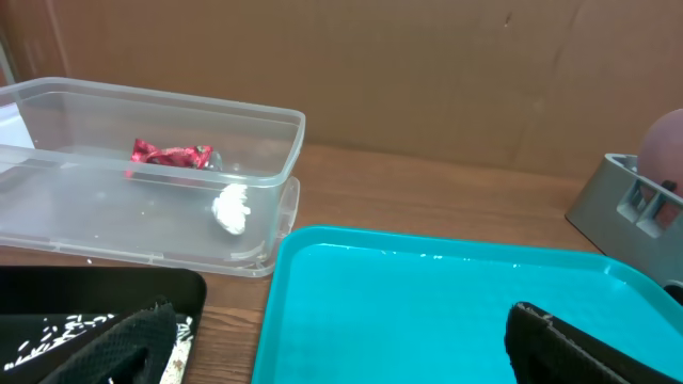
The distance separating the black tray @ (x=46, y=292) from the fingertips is 27.2cm.
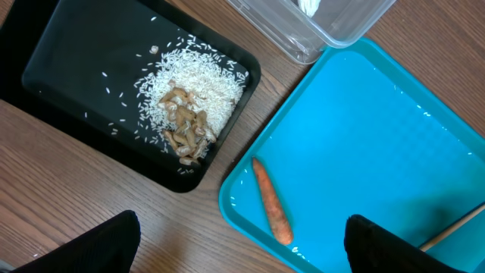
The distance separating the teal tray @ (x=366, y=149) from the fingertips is 30.3cm.
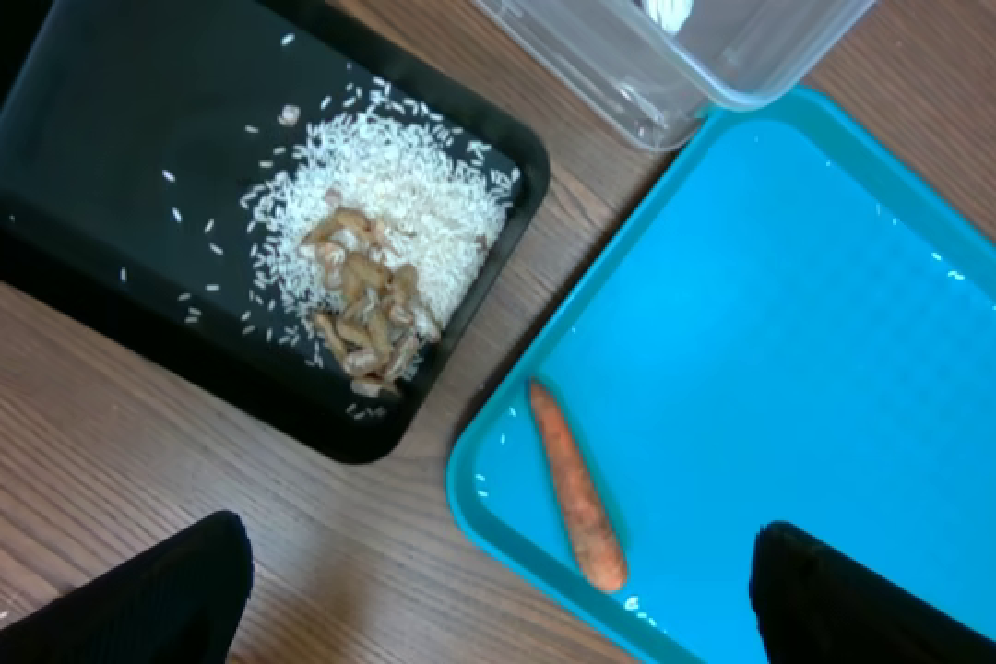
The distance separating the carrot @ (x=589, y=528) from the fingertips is 24.2cm.
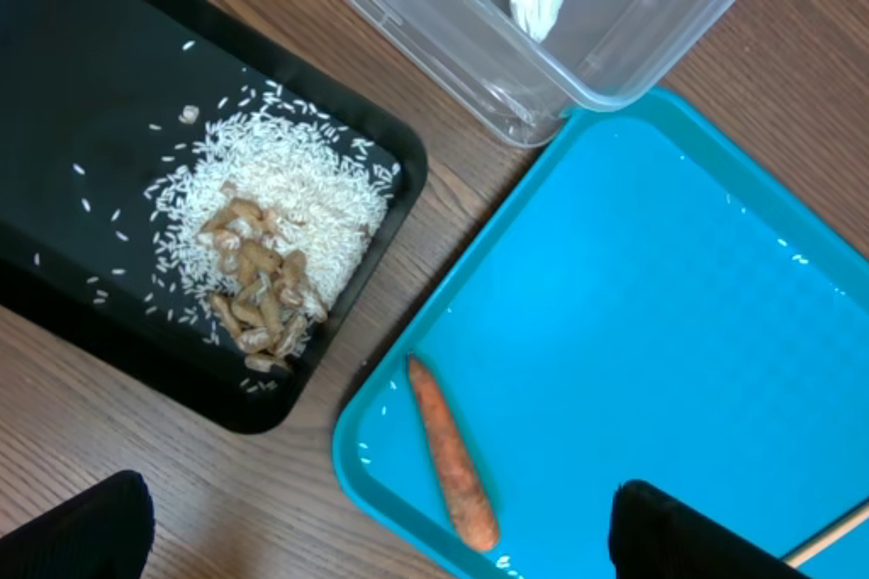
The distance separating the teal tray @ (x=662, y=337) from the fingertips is 30.3cm.
